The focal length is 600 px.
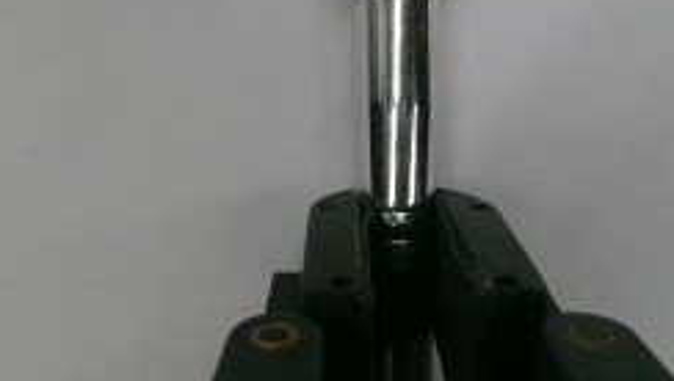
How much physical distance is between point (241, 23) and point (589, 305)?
80mm

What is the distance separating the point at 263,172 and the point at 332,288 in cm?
4.4

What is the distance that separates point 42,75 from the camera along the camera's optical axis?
0.366 ft

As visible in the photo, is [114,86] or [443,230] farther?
[114,86]

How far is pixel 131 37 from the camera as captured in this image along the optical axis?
0.363 ft

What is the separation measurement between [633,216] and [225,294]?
0.244 ft

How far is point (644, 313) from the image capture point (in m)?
0.105

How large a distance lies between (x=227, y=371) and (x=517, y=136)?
69mm

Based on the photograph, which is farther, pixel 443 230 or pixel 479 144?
pixel 479 144

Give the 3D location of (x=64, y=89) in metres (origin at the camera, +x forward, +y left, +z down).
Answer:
(0.111, 0.050, -0.019)

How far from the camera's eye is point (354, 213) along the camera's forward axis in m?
0.086

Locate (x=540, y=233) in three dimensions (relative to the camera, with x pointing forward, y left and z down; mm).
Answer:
(106, -36, 8)

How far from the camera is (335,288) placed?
7.0 centimetres

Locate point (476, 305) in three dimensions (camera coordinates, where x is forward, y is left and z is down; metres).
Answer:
(0.070, -0.016, 0.013)

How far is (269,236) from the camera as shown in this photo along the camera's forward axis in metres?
0.109

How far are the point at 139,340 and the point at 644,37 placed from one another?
106 mm

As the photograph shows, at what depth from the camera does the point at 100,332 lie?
0.111 m

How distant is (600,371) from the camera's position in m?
0.061

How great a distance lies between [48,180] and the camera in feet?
0.366

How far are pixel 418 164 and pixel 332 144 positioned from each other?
0.023 m
